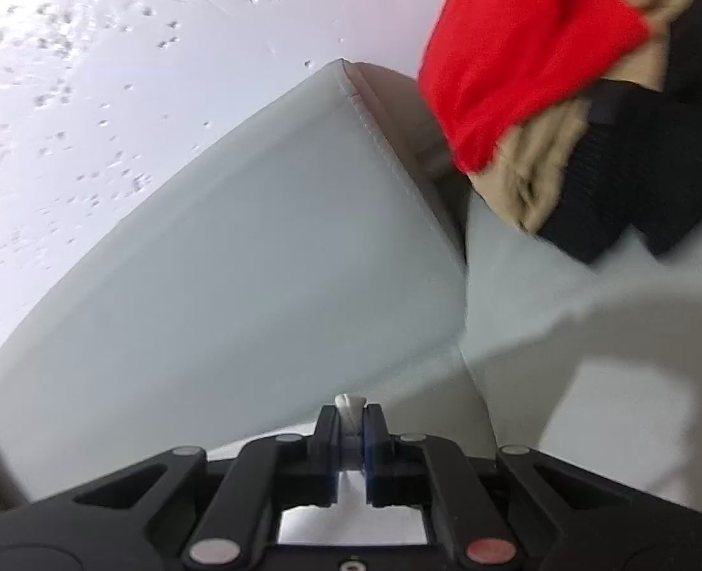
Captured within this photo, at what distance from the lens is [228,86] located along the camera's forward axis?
1.586ft

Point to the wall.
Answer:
[30, 26]

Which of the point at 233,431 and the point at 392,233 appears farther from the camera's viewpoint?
the point at 233,431

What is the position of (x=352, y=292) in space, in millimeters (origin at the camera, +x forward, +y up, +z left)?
(441, -6, -1)

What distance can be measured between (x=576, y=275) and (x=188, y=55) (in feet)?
1.476

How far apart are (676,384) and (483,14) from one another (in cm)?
26.8

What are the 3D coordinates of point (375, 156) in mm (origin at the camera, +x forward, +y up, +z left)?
(405, 113, -21)

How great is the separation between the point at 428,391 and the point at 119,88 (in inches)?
18.67

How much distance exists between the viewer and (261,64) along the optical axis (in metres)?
0.471

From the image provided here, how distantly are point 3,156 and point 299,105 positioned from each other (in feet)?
1.451

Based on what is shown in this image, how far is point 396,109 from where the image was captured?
0.425m

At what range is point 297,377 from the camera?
0.473 m

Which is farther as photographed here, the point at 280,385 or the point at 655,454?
the point at 280,385

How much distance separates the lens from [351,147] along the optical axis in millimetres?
406

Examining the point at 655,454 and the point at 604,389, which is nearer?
the point at 655,454

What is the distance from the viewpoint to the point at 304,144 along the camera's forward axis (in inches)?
16.21

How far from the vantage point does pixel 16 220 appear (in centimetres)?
55.6

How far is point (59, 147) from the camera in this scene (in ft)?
1.664
